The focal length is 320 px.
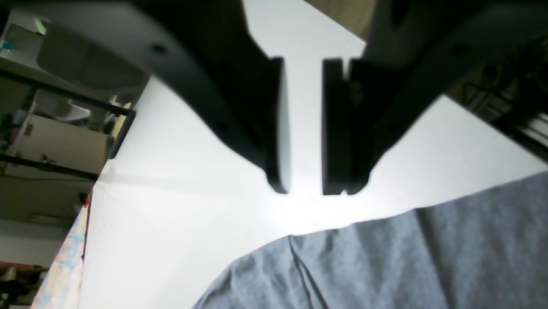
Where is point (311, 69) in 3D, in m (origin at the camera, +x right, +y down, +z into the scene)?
(0.040, -0.091, 0.344)

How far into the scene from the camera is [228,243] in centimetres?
38.1

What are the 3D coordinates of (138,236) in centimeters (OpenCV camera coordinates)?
(-23.8, 14.4, 62.0)

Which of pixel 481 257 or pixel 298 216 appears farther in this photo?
pixel 298 216

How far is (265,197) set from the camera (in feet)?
1.147

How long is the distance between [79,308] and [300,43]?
2.439ft

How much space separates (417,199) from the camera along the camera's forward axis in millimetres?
212

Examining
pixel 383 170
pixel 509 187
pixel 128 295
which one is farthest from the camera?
pixel 128 295

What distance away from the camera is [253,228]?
35.3cm

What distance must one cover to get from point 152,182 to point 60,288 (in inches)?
19.87

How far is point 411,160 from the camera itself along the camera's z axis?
22.2 cm

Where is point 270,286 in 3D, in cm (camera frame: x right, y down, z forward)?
(-0.3, 11.8, 29.9)

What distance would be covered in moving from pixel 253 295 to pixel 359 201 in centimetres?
14.2

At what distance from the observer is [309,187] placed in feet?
0.983

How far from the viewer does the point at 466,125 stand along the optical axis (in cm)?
19.8

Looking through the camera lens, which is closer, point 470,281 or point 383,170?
point 470,281

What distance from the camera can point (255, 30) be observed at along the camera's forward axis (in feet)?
1.582

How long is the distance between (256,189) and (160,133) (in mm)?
404

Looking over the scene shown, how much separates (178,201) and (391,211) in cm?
37.9

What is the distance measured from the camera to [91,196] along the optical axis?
3.407ft

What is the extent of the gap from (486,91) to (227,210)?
0.771m

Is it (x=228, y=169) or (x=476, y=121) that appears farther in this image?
(x=228, y=169)

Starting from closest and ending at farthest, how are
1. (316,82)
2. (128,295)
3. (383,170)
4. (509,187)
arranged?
(509,187)
(383,170)
(316,82)
(128,295)
